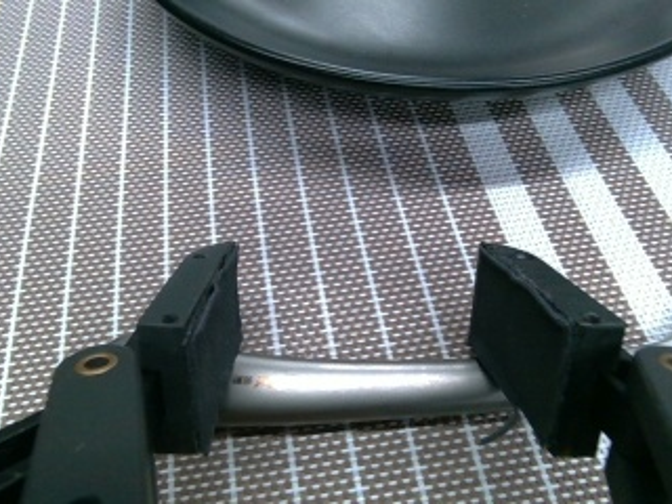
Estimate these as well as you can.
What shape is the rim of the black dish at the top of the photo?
Round and curved
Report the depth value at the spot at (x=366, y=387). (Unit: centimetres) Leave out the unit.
9.8
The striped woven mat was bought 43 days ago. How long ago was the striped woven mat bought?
43 days ago
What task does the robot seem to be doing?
Picking up a silver metal object
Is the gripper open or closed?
Open, with its fingers apart
